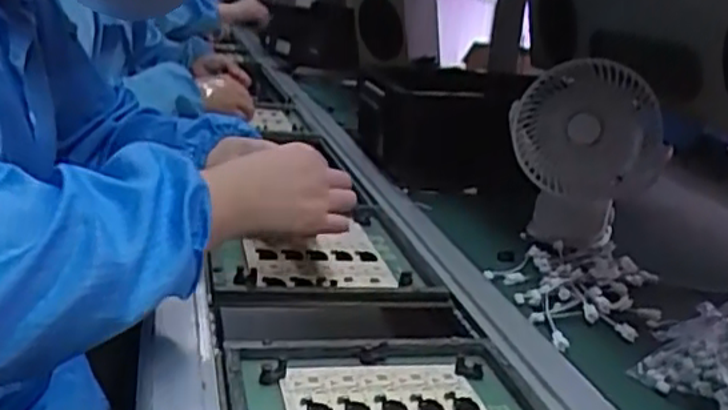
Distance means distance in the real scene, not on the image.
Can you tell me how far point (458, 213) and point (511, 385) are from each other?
0.498m

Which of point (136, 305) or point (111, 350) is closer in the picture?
point (136, 305)

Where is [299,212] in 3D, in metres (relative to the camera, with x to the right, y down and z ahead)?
(-0.049, 0.006, 0.578)

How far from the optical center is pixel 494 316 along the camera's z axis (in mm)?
655

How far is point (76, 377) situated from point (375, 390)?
34.1 centimetres

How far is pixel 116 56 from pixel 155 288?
731 mm

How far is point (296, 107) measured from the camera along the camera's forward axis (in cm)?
136.6

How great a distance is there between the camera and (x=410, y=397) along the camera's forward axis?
500 mm

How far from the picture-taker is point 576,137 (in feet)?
2.512

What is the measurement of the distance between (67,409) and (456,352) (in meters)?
0.351

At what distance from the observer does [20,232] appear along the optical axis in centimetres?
40.3

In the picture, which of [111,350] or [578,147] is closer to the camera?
[111,350]

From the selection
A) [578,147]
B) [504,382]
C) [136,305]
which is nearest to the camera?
[136,305]

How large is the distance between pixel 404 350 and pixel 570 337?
144 millimetres

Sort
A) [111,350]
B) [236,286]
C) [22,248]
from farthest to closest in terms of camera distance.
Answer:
[111,350] → [236,286] → [22,248]

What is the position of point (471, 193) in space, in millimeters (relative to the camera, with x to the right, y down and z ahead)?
(138, -15, 986)

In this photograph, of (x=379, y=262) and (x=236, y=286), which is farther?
(x=379, y=262)

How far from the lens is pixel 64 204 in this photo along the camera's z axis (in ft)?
1.368

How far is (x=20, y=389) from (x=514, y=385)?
0.397 m

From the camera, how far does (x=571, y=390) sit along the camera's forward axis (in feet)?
1.754

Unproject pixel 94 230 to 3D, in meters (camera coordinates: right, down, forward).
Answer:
(-0.149, 0.014, 0.425)

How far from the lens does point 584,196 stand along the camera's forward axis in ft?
2.645

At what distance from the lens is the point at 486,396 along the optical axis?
1.693ft
